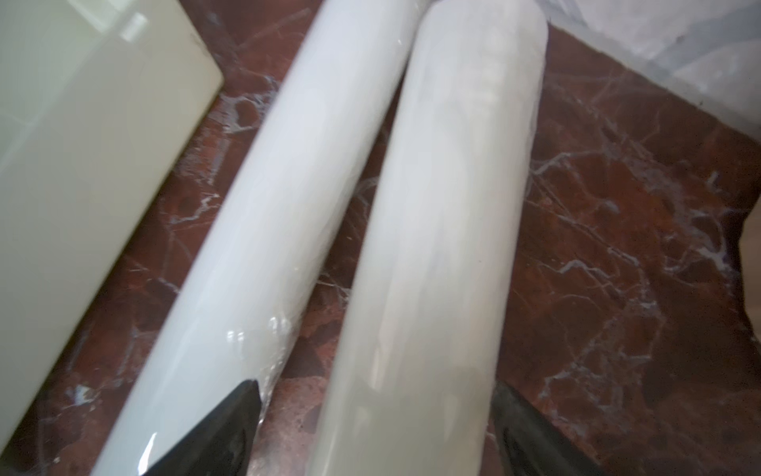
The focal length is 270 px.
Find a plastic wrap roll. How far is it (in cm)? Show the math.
Position in the image: (228, 334)
Edge pixels: (217, 216), (320, 266)
Apparent size = sqrt((320 - 217)^2 + (266 - 216)^2) = 114 px
Physical size: about 5.2 cm
Depth = focal length * physical size / apparent size = 270 * 5.2 / 114 = 12.3 cm
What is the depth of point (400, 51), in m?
0.150
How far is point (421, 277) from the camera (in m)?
0.105
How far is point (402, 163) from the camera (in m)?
0.118
